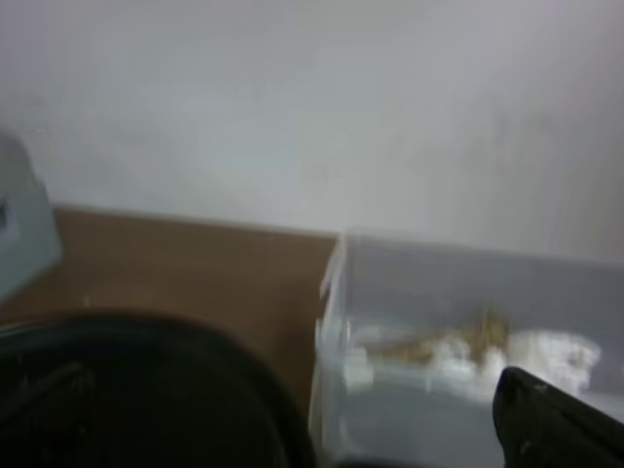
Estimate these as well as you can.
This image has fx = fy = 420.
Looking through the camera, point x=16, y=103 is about 25 in away.
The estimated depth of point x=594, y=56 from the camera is 20 in.
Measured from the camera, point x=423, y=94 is 22 in away.
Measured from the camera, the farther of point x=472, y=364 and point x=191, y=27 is point x=191, y=27.
